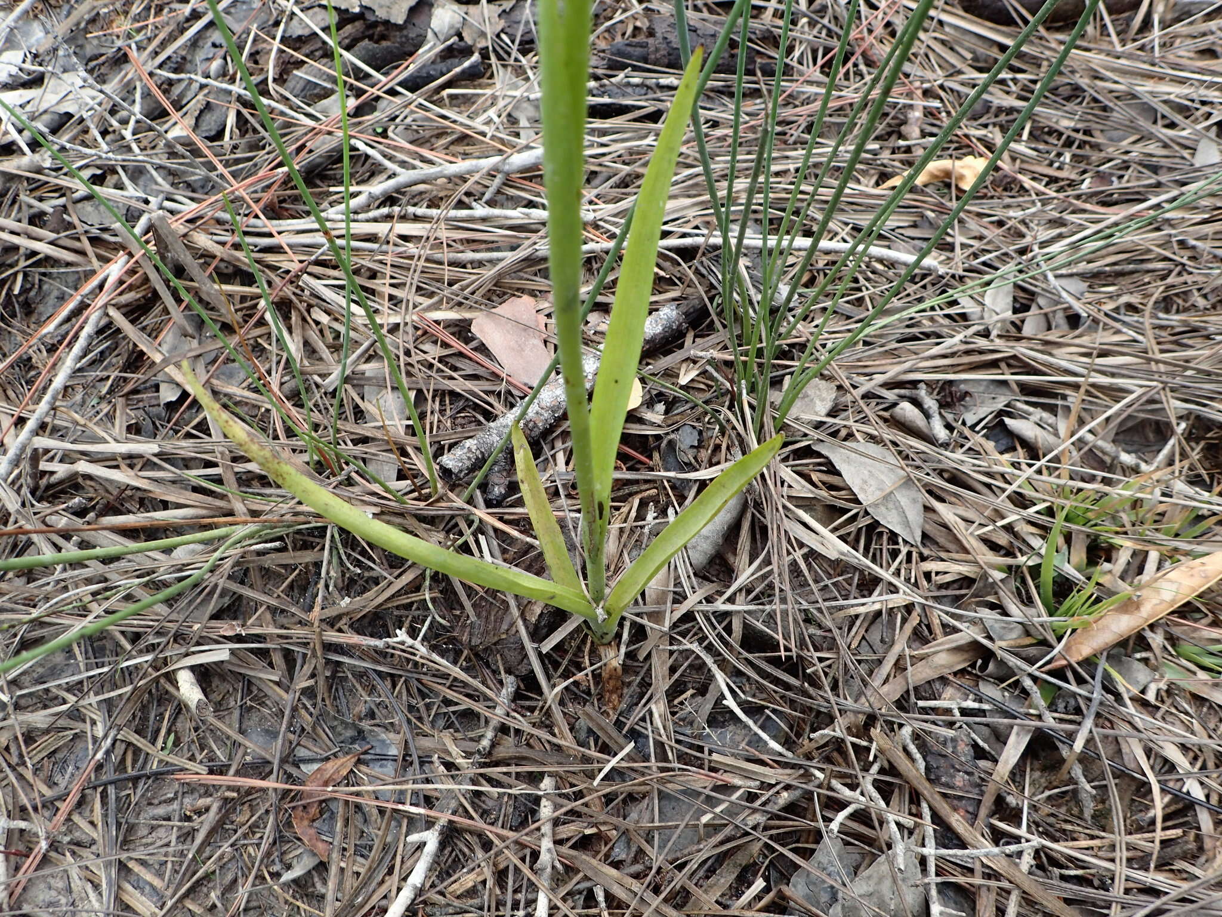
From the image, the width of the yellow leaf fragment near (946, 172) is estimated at 1.4 cm.
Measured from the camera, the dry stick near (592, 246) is 32.4 cm away.
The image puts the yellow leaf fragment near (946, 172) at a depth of 35.3 cm.
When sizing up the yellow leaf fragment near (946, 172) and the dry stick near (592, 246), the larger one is the dry stick.
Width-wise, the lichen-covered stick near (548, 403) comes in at 1.1 cm.
